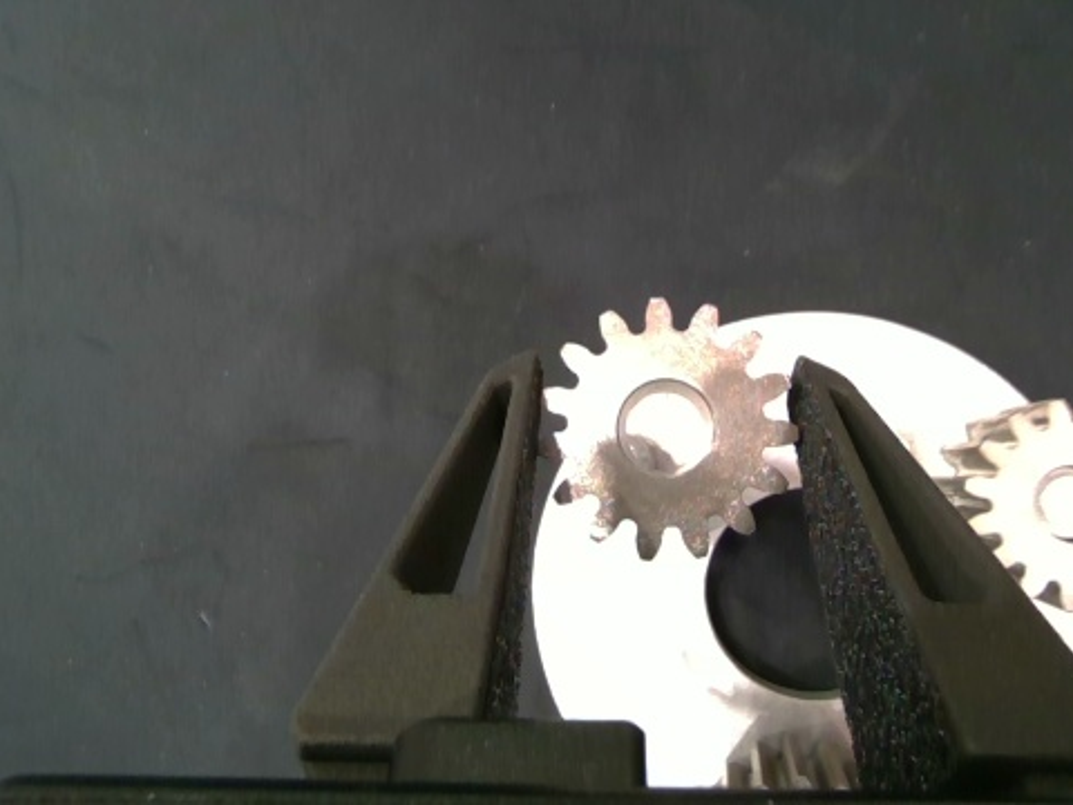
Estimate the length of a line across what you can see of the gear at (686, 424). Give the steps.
Physical size ≈ 3.3 cm
Edge pixels: (561, 458), (762, 405)
Size in pixels = √((762 − 561)² + (458 − 405)²) = 208 px
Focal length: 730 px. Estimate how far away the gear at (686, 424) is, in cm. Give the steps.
Distance from the camera = focal length × physical size / size in pixels = 730 × 3.3 / 208 = 11.6 cm
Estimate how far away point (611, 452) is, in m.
0.113
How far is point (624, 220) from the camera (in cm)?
19.4
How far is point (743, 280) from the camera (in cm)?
18.8
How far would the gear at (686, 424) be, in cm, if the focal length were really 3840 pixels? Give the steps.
Distance from the camera = focal length × physical size / size in pixels = 3840 × 3.3 / 208 = 60.9 cm
